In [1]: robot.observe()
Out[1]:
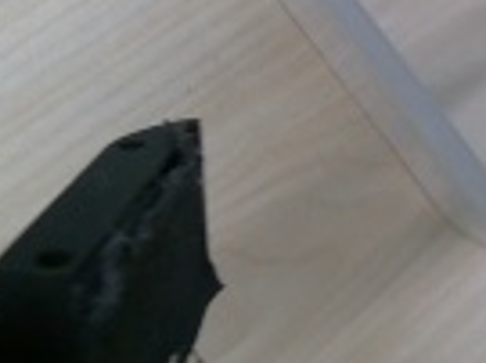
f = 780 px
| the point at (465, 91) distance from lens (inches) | 8.5 |
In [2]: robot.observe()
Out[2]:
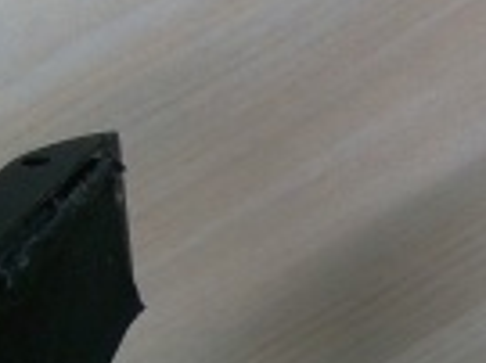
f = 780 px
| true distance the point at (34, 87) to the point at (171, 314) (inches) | 2.0 |
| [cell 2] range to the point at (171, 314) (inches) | 6.1 |
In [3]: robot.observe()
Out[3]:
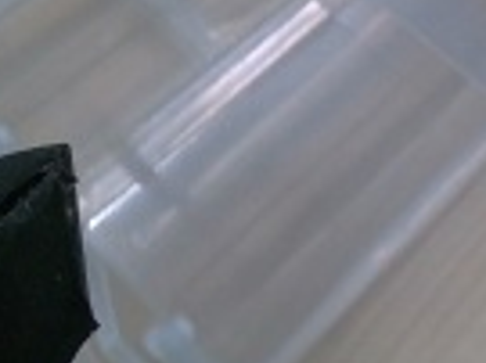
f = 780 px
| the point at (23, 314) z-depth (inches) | 3.3 |
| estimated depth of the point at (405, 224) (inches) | 11.9 |
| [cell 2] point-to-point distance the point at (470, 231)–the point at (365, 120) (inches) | 1.2 |
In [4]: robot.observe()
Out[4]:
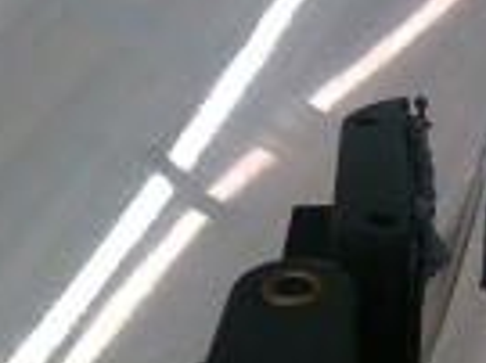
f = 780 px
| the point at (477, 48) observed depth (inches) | 12.8 |
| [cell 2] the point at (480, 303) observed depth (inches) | 5.9 |
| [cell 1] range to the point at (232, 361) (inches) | 8.6 |
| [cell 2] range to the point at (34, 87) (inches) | 6.3 |
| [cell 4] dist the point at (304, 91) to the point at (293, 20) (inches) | 1.5 |
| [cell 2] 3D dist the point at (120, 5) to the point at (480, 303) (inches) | 3.6 |
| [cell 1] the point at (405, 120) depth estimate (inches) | 8.5 |
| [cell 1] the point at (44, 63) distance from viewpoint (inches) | 9.1 |
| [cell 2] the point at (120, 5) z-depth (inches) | 6.2 |
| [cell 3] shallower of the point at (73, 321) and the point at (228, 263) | point at (73, 321) |
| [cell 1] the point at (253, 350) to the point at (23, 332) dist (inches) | 5.8 |
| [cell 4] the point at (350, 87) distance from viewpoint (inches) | 13.2 |
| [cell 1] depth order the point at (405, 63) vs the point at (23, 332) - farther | point at (405, 63) |
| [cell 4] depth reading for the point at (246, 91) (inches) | 13.7 |
